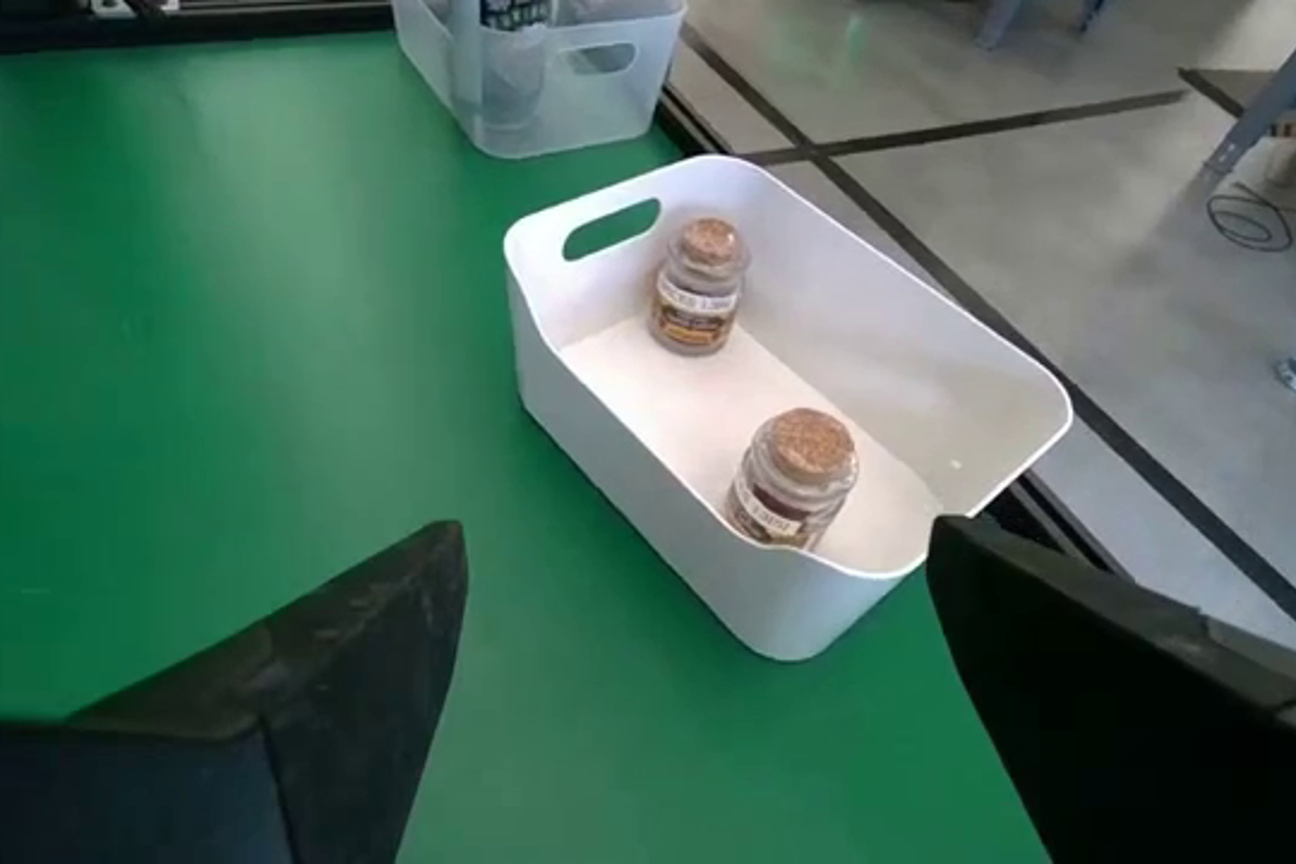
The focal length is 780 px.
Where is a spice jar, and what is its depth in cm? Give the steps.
Pixel: (795, 478)
Edge pixels: (745, 454), (841, 503)
Apparent size = √((841 - 745)² + (503 - 454)²) = 108 px
Physical size ≈ 3.9 cm
Depth = focal length × physical size / apparent size = 780 × 3.9 / 108 = 28.2 cm
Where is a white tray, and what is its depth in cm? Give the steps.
Pixel: (853, 344)
Edge pixels: (609, 495), (874, 251)
Apparent size = √((874 - 609)² + (495 - 251)²) = 360 px
Physical size ≈ 15.1 cm
Depth = focal length × physical size / apparent size = 780 × 15.1 / 360 = 32.7 cm
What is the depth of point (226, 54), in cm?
52.7
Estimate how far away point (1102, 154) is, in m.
2.525
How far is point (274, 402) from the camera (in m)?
0.336
